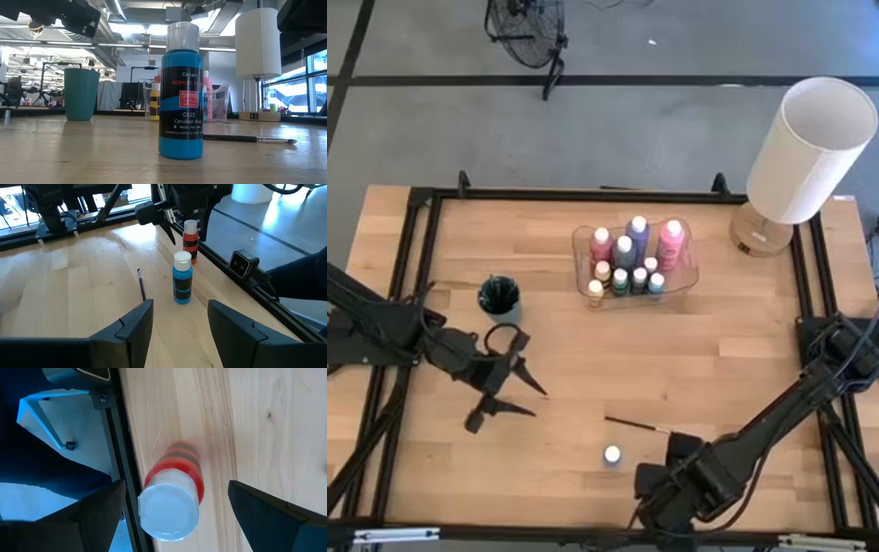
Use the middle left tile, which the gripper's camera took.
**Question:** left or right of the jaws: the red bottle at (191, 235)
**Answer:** Right, no doubt.

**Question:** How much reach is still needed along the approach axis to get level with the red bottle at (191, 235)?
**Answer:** That'd be 26.5 centimetres.

